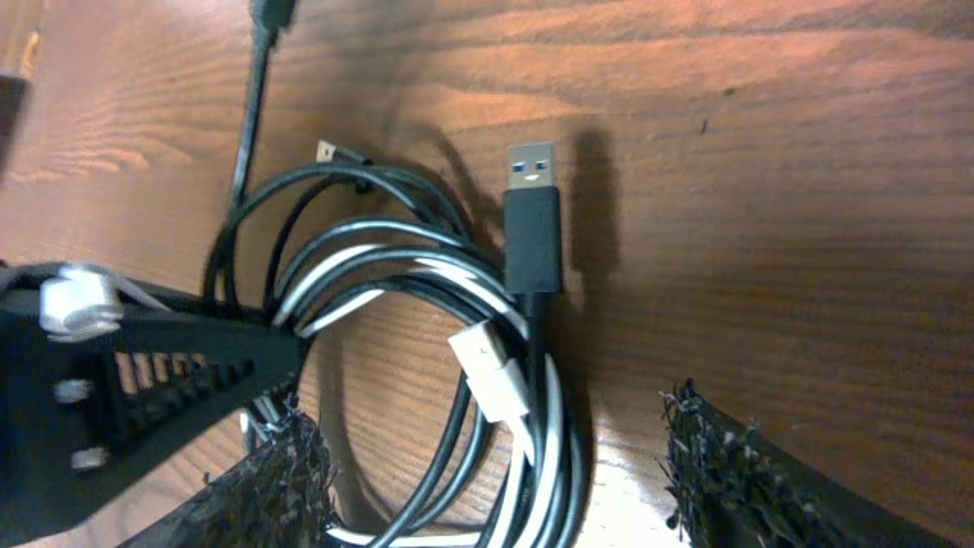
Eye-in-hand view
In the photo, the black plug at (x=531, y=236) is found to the right of the gripper.
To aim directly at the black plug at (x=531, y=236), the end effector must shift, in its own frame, up.
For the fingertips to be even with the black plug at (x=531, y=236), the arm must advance 4 cm.
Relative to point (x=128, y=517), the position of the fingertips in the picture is higher.
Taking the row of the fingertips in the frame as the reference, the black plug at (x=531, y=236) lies above it.
